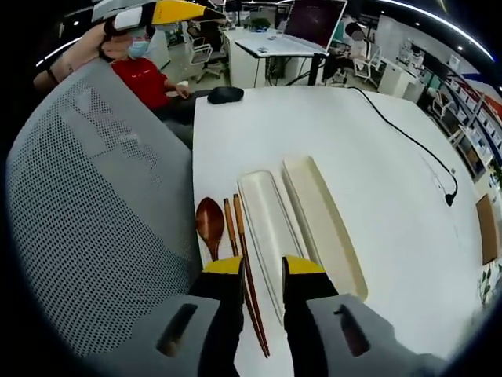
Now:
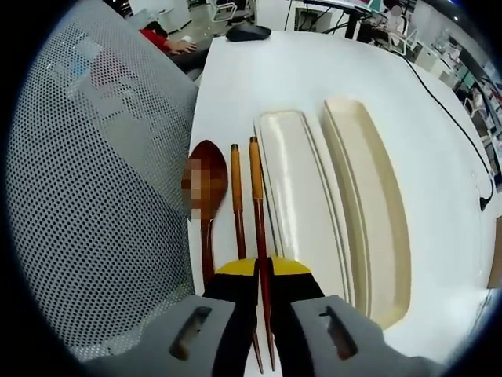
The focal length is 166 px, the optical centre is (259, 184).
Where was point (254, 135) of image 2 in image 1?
[237, 191]
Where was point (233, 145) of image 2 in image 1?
[225, 199]
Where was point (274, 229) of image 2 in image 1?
[257, 250]
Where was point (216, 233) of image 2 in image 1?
[220, 257]
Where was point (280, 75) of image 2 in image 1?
[252, 138]
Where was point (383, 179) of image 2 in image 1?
[328, 209]
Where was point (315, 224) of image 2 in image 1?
[282, 244]
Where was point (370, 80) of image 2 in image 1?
[325, 128]
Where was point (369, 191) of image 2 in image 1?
[319, 219]
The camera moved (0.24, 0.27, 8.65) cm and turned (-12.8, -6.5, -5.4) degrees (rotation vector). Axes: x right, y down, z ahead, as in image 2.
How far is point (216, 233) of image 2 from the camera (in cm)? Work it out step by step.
Match in image 1: (220, 257)
Lens distortion: too large to triangulate
Estimated depth ≈ 13.4 cm
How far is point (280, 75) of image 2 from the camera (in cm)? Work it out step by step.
Match in image 1: (252, 138)
Lens distortion: too large to triangulate
Estimated depth ≈ 20.3 cm
